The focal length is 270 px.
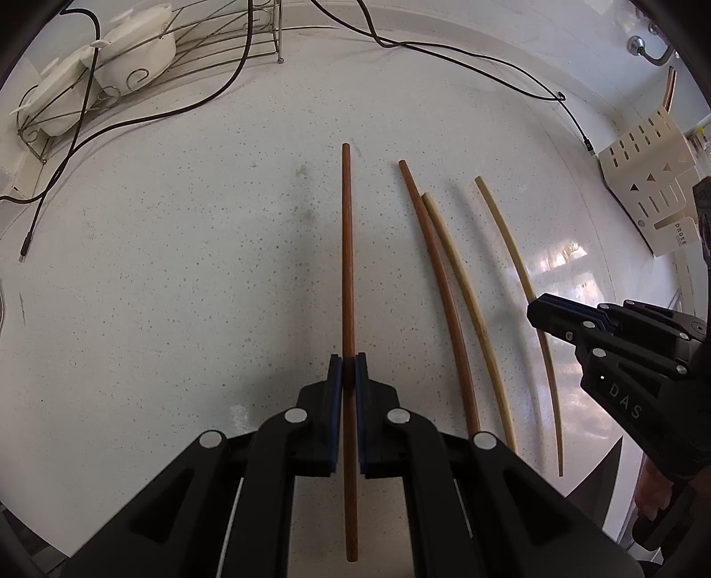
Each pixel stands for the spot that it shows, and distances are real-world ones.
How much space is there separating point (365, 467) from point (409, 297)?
110 mm

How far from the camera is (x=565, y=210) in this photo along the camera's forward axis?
201 mm

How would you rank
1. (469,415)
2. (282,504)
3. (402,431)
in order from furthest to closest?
(469,415)
(402,431)
(282,504)

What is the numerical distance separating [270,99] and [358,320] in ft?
0.630

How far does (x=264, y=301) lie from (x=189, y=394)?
0.071 m

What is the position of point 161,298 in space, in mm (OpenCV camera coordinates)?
(-114, 0, 136)

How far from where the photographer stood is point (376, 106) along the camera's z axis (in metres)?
0.187

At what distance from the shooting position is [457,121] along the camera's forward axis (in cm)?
19.9

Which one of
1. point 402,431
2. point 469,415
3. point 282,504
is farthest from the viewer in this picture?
point 469,415

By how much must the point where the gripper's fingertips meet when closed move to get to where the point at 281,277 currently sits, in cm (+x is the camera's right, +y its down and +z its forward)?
(-3.9, -4.7, 1.9)

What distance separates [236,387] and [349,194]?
132mm

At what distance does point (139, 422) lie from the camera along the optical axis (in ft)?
0.389

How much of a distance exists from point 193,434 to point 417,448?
13.2cm

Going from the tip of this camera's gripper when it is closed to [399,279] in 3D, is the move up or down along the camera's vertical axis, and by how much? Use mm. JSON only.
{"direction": "up", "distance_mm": 46}

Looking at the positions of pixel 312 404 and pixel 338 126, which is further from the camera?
pixel 338 126

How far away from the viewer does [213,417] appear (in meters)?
0.129

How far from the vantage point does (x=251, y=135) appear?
16.6cm

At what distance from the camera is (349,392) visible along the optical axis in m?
0.117

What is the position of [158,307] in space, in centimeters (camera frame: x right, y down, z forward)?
(-11.6, 0.5, 13.5)

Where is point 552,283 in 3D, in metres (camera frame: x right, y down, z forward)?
(0.164, -0.012, 0.179)

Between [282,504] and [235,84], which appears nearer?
[282,504]

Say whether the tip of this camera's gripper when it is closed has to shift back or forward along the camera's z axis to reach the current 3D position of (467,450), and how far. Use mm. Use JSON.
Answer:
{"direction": "back", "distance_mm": 67}

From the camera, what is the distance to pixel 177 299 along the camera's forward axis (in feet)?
0.453

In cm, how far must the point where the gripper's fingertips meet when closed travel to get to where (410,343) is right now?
4.2

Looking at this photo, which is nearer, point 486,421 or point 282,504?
point 282,504

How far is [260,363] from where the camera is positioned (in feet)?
0.457
